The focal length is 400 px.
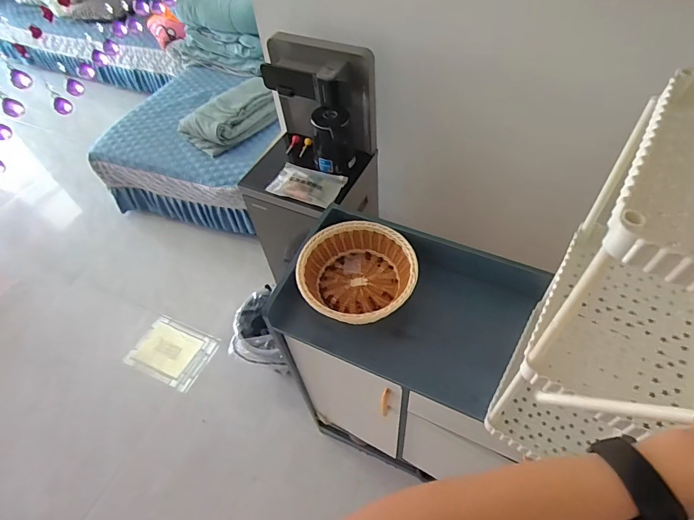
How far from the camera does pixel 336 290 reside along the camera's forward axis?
87.0 centimetres

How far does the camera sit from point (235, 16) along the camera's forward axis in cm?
228.0

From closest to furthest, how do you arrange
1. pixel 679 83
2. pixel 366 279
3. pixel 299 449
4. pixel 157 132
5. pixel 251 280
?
pixel 679 83 < pixel 366 279 < pixel 299 449 < pixel 251 280 < pixel 157 132

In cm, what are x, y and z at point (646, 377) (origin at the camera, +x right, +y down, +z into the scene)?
(37.6, 14.7, 48.5)

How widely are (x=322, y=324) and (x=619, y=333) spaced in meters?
0.542

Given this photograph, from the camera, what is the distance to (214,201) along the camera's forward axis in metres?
2.006

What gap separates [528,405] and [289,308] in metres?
0.495

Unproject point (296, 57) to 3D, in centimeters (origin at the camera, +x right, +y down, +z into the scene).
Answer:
(-15.1, -61.5, 120.7)

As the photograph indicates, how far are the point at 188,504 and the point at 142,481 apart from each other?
0.684ft

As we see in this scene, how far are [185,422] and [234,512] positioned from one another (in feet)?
1.300

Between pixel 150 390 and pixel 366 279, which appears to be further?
pixel 150 390

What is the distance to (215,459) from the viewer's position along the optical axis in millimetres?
1603

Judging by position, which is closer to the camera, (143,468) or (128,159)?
(143,468)

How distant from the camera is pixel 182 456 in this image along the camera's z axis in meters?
1.618

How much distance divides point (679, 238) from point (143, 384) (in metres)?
1.873

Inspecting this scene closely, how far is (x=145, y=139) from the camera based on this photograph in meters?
2.178

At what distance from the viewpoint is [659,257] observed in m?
0.272

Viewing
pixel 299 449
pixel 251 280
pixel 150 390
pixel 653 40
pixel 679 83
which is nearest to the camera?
pixel 679 83

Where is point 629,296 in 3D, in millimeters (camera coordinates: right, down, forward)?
(410, 52, 557)

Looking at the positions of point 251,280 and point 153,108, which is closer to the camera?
point 251,280

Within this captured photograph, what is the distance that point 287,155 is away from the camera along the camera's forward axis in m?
1.327

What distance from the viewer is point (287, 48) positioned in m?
1.188

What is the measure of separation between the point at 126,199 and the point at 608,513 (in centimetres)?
262.9
